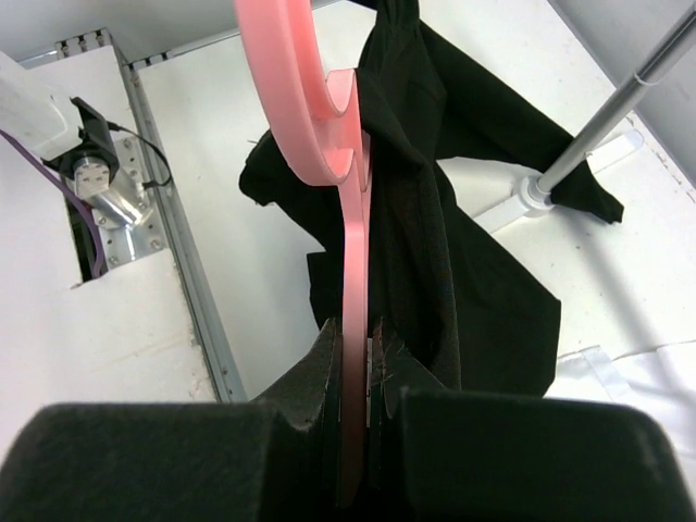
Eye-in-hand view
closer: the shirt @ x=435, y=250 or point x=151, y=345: shirt @ x=435, y=250
